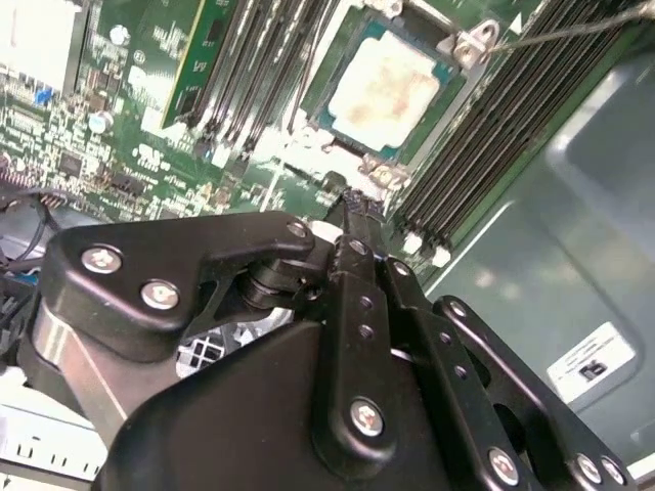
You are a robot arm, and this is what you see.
width of the cpu located at (383, 88)? (Unit: centimetres) Round it. Format: JSON

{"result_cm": 4}

Report the point-to-point distance between the motherboard located at (155, 152) and the cpu located at (383, 88). (Unit: centimetres) Round it. Format: JSON

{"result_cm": 12}

